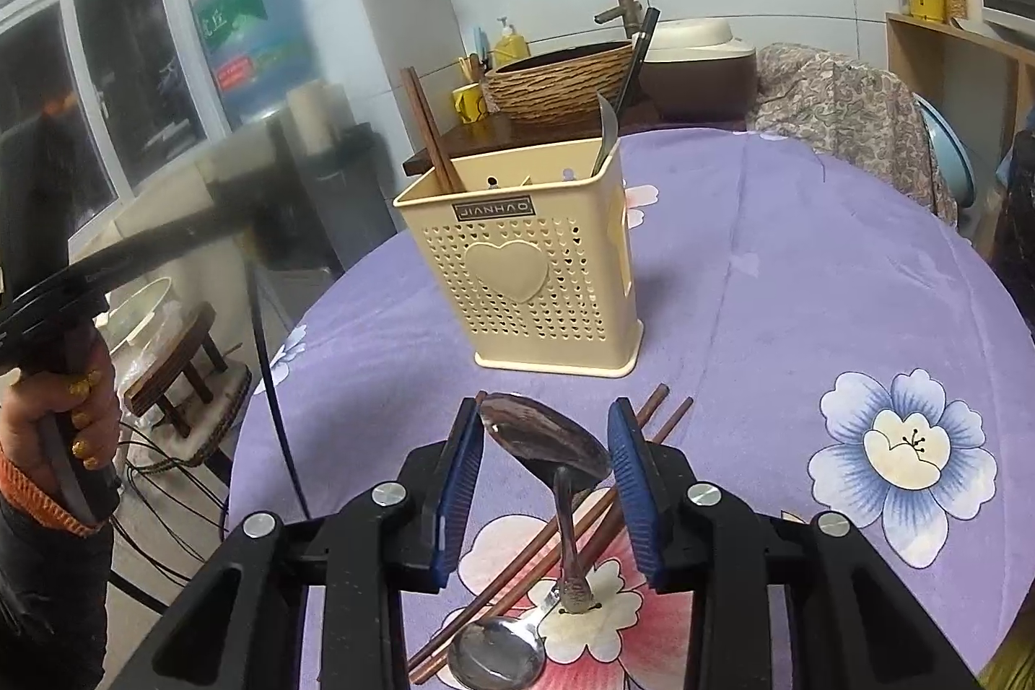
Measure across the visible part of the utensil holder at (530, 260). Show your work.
Actual size: about 16.7 cm
Edge pixels: (503, 151), (532, 370)
Size in pixels = sqrt((532 - 503)^2 + (370 - 151)^2) = 221 px
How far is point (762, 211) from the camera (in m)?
0.43
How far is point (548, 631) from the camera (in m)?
0.18
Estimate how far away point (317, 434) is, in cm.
33.8
